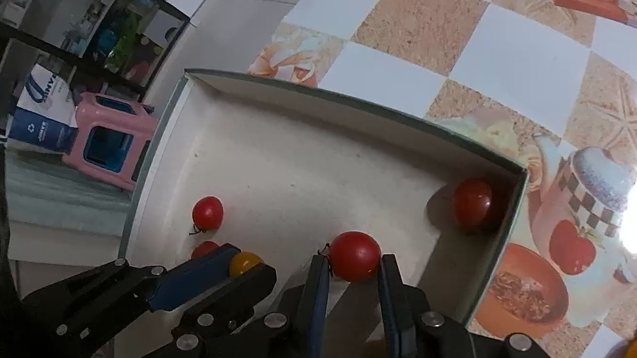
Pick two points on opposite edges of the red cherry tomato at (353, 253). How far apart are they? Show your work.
Physical size ≈ 2.1 cm
Endpoints: (348, 232), (361, 281)
Size in the image = √((361 - 348)² + (281 - 232)²) = 51 px
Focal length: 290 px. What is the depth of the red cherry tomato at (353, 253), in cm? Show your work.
Depth = focal length × physical size / size in the image = 290 × 2.1 / 51 = 11.9 cm
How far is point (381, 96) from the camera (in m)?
0.15
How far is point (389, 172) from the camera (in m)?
0.14
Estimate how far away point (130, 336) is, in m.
0.18
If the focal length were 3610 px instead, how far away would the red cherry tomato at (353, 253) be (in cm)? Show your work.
Depth = focal length × physical size / size in the image = 3610 × 2.1 / 51 = 148.6 cm
